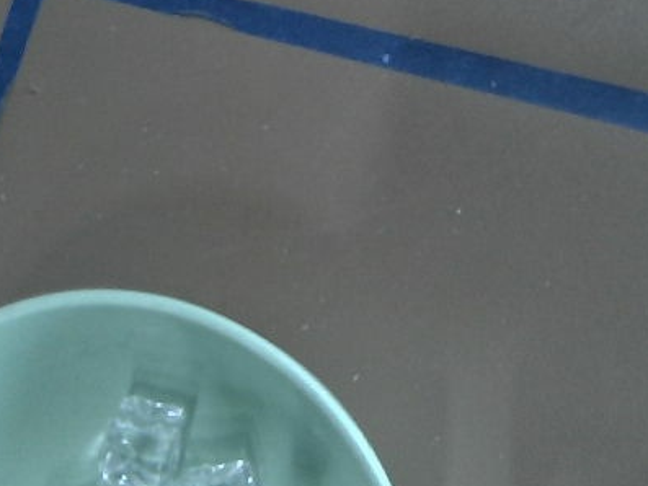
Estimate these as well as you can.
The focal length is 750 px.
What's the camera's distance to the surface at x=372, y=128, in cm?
Maybe 20.6 centimetres.
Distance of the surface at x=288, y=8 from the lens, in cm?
Somewhere near 21.2 centimetres.
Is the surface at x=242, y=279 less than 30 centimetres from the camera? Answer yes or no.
yes
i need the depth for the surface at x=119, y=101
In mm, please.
It's roughly 221 millimetres from the lens.
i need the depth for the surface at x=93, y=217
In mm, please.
Looks like 221 millimetres.
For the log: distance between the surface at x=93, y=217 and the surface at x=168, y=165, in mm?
Close to 27 millimetres.
